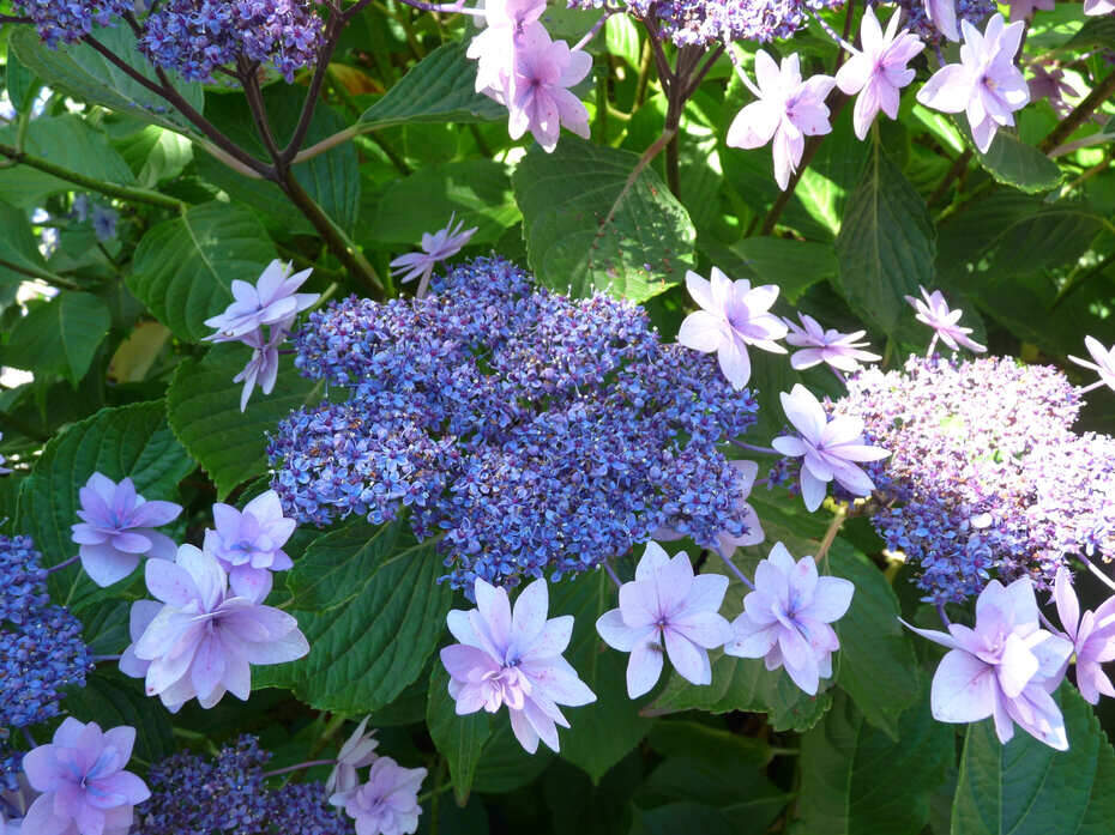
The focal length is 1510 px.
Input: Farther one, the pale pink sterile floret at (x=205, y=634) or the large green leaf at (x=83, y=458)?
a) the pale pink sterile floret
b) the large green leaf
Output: b) the large green leaf
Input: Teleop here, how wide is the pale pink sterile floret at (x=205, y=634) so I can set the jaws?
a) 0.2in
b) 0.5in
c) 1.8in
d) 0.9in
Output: c) 1.8in
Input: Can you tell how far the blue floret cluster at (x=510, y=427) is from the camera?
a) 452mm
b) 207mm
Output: a) 452mm
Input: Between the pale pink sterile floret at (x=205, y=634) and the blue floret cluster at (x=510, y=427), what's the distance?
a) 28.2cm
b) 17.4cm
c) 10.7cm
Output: c) 10.7cm
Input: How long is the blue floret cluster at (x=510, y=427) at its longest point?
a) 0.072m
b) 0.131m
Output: b) 0.131m
